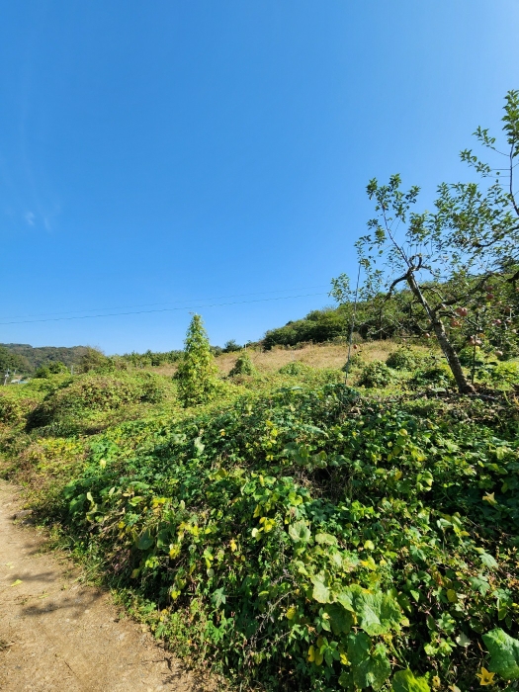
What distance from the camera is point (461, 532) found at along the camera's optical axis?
233cm

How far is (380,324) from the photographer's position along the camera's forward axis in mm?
6203

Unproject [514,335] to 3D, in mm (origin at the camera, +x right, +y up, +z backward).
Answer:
(3927, 160, -4230)

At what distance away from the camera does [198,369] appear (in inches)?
373

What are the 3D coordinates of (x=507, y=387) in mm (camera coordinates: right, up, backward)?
(4914, -813, -5441)

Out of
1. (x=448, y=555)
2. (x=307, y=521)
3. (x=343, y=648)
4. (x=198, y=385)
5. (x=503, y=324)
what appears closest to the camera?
(x=343, y=648)

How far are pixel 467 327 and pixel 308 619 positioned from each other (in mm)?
4847

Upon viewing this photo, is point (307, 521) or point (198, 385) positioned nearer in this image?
point (307, 521)

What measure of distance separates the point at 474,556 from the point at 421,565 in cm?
44

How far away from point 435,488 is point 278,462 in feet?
5.95

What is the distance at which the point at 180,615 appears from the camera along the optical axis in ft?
8.19

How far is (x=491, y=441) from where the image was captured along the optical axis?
3354mm

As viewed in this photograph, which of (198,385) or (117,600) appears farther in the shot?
(198,385)

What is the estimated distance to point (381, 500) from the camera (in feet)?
9.73

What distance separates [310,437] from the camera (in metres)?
3.87

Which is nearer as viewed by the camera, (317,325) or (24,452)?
(24,452)

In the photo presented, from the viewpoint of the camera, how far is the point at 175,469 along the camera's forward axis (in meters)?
3.98

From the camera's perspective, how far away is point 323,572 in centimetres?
206

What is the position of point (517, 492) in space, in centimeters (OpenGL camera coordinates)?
(258, -147, -274)

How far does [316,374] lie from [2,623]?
1266 centimetres

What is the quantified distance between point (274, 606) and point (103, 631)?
5.33ft

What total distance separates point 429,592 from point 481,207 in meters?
5.00

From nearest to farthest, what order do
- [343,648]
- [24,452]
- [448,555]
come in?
[343,648], [448,555], [24,452]
